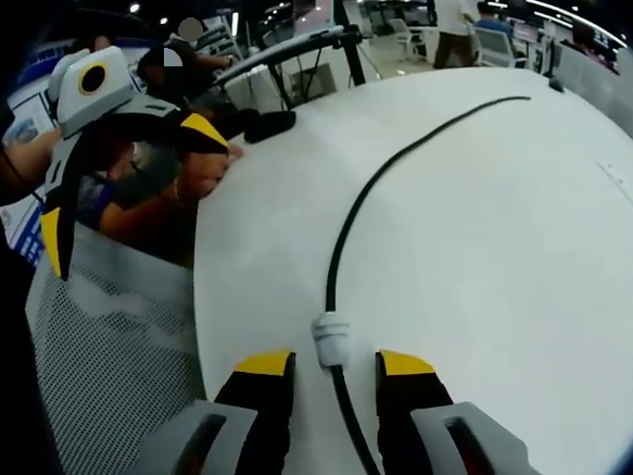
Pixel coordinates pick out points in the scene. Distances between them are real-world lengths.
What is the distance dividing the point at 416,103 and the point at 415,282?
1.054 feet

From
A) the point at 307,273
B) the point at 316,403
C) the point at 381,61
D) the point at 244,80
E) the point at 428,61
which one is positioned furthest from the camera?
the point at 381,61

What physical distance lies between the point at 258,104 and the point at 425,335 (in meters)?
1.607

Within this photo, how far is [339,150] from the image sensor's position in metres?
0.274

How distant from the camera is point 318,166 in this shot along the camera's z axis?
0.864 ft

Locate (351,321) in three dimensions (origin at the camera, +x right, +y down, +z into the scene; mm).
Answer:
(23, 56, 145)

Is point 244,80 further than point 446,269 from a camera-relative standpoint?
Yes

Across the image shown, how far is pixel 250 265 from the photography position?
0.202 m

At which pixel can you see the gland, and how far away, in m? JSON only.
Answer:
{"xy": [327, 341], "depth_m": 0.126}

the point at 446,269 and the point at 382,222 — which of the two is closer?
the point at 446,269

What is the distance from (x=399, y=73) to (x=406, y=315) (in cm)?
357.0

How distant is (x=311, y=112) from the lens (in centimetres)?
38.8

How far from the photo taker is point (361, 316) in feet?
0.474

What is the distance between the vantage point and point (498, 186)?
16.9 centimetres

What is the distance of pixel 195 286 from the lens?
208mm

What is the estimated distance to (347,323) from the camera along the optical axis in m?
0.144

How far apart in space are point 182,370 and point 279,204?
0.198 m

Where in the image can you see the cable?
[341, 244]

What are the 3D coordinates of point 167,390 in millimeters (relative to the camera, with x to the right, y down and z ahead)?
(-136, 136, 139)
